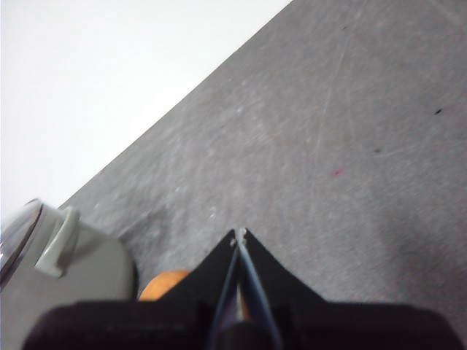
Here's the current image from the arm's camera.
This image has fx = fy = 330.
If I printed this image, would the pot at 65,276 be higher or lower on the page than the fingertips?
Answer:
The pot at 65,276 is lower in the image.
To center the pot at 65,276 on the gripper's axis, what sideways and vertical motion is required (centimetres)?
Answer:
You'd move 16.3 centimetres to the left and 13.0 centimetres down.
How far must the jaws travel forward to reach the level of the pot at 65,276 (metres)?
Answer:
Estimated 0.140 metres.
